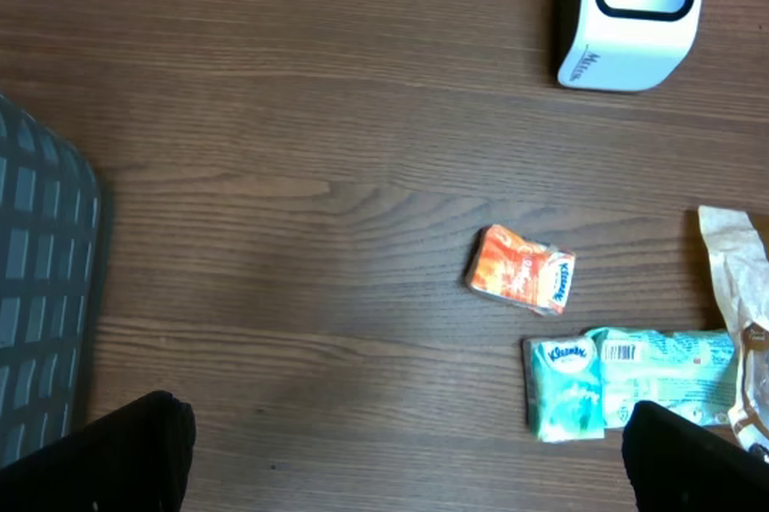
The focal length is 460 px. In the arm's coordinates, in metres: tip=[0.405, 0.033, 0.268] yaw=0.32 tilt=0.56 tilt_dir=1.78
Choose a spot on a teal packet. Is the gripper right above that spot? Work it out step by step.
Teal packet: at (560, 360)
Going straight down, the gripper lands at: (379, 334)
Gap right in the picture ≈ 0.135 m
Gap up in the picture ≈ -0.016 m
Picture right, in the arm's axes = (cos(yaw), sin(yaw)) = (cos(0.32), sin(0.32)) = (0.949, 0.315)
Picture up, in the arm's axes = (-sin(yaw), cos(yaw)) = (-0.315, 0.949)
Move = gap right × picture right + gap up × picture up = 0.135 × (0.949, 0.315) + (-0.016) × (-0.315, 0.949) = (0.133, 0.027) m
Target = tip + move = (0.405, 0.033) + (0.133, 0.027) = (0.538, 0.060) m
Distance to move = √(0.133² + 0.027²) = 0.136 m
Lined up (within 0.02 m)? 0.136 ≥ 0.02, so no
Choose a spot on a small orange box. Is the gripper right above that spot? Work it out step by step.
Small orange box: at (521, 270)
Going straight down, the gripper lands at: (379, 334)
Gap right in the picture ≈ 0.105 m
Gap up in the picture ≈ 0.050 m
Picture right, in the arm's axes = (cos(yaw), sin(yaw)) = (cos(0.32), sin(0.32)) = (0.949, 0.315)
Picture up, in the arm's axes = (-sin(yaw), cos(yaw)) = (-0.315, 0.949)
Move = gap right × picture right + gap up × picture up = 0.105 × (0.949, 0.315) + 0.050 × (-0.315, 0.949) = (0.084, 0.081) m
Target = tip + move = (0.405, 0.033) + (0.084, 0.081) = (0.489, 0.114) m
Distance to move = √(0.084² + 0.081²) = 0.117 m
Lined up (within 0.02 m)? 0.117 ≥ 0.02, so no
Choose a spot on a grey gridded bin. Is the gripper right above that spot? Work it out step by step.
Grey gridded bin: at (22, 179)
Going straight down, the gripper lands at: (379, 334)
Gap right in the picture ≈ -0.190 m
Gap up in the picture ≈ 0.087 m
Picture right, in the arm's axes = (cos(yaw), sin(yaw)) = (cos(0.32), sin(0.32)) = (0.949, 0.315)
Picture up, in the arm's axes = (-sin(yaw), cos(yaw)) = (-0.315, 0.949)
Move = gap right × picture right + gap up × picture up = -0.190 × (0.949, 0.315) + 0.087 × (-0.315, 0.949) = (-0.208, 0.023) m
Target = tip + move = (0.405, 0.033) + (-0.208, 0.023) = (0.197, 0.056) m
Distance to move = √((-0.208)² + 0.023²) = 0.209 m
Lined up (within 0.02 m)? 0.209 ≥ 0.02, so no
